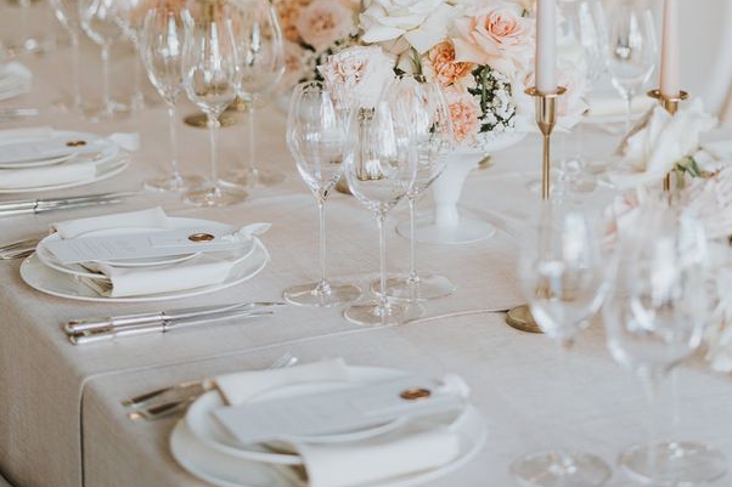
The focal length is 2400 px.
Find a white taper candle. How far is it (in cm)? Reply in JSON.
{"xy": [671, 7], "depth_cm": 224.0}
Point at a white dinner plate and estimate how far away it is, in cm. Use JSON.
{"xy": [288, 486], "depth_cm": 192.9}
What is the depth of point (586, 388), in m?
2.15
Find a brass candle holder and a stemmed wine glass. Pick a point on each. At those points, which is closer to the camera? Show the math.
Brass candle holder: at (545, 128), depth ≈ 230.3 cm
Stemmed wine glass: at (656, 347), depth ≈ 190.2 cm
Depths: 190.2 < 230.3
Closer to the camera: stemmed wine glass
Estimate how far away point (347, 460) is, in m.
1.93
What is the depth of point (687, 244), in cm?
191.1
